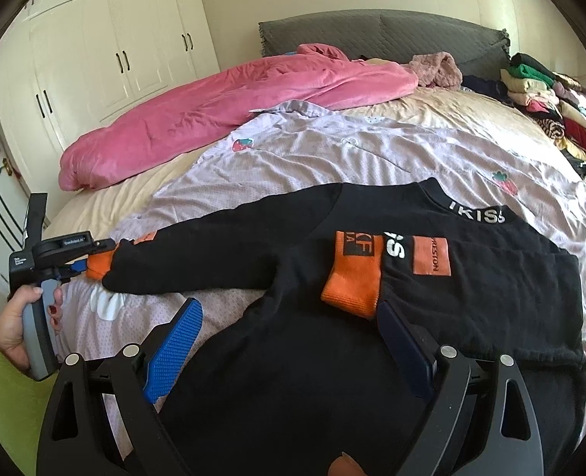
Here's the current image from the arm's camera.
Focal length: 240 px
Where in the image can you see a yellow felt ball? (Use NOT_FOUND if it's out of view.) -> NOT_FOUND
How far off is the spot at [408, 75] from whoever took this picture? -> 31.1 inches.
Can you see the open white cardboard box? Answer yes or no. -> No.
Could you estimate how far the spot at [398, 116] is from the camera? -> 24.1 inches.
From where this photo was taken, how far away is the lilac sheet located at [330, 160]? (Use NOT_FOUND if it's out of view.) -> 15.3 inches.
